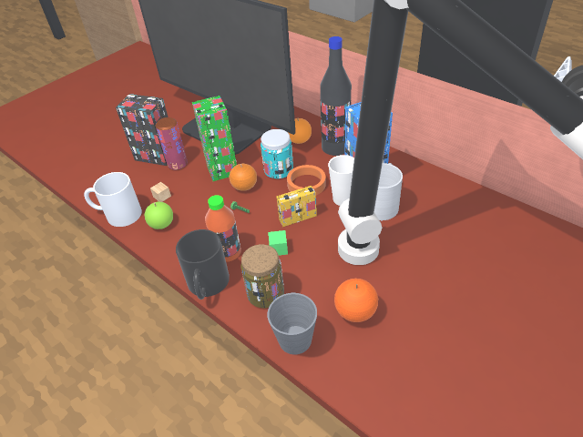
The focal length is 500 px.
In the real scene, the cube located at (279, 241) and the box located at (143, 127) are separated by 48.5 cm, point to point.
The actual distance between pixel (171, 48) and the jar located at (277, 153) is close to 45.5 cm.
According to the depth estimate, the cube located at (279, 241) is 106.2 cm from the camera.
